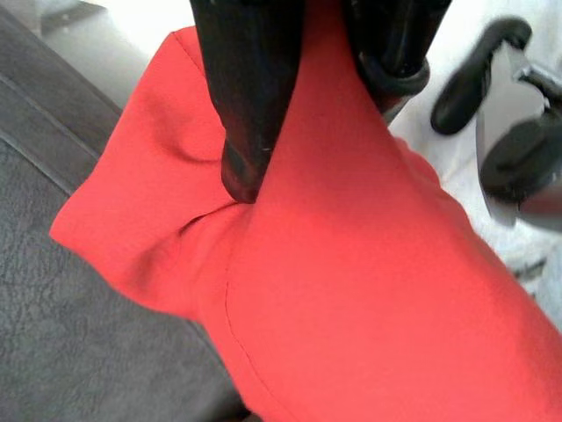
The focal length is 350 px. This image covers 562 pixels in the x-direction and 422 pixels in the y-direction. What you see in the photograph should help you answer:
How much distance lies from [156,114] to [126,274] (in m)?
0.051

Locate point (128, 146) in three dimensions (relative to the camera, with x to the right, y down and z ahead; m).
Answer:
(-0.046, -0.019, 0.103)

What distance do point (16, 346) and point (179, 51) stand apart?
0.570 ft

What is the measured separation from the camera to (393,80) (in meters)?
0.060

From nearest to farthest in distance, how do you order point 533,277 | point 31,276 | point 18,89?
point 31,276, point 18,89, point 533,277

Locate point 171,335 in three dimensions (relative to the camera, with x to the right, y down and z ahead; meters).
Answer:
(-0.066, 0.075, 0.206)

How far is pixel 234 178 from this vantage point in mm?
87

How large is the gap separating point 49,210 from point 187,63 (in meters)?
0.138

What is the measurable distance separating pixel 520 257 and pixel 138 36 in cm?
80.6

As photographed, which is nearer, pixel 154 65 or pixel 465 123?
pixel 154 65

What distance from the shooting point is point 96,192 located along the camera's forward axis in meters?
0.106

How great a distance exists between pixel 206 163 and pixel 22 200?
141mm

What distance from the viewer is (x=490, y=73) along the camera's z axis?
0.514 metres

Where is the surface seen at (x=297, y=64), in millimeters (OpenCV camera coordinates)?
(2, -23, 55)

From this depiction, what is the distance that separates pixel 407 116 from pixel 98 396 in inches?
21.93

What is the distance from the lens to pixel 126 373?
19.6cm

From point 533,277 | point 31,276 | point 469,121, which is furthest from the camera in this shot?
point 533,277

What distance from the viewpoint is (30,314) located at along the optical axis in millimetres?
177

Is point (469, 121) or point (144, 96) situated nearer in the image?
point (144, 96)

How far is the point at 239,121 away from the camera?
0.201ft

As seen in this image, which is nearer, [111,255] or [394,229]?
[394,229]

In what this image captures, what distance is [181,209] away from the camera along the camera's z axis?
0.341 feet

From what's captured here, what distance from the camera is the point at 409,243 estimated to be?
0.067 meters
